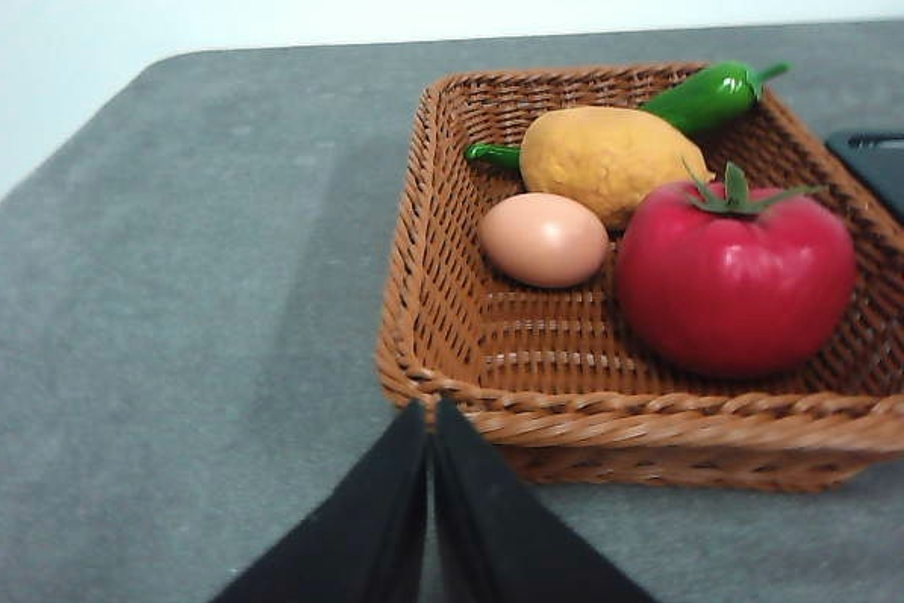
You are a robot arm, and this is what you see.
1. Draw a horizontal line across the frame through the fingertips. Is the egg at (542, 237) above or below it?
Above
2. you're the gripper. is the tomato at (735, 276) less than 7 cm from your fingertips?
No
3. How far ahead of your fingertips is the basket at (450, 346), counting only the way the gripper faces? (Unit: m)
Approximately 0.133 m
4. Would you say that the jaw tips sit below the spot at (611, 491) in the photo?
No
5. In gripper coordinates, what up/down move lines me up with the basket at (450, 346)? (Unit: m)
Down 0.057 m
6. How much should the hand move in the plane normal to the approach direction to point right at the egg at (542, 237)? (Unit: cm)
Right 4.9 cm / down 2.9 cm
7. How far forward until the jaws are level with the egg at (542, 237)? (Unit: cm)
Approximately 18.5 cm
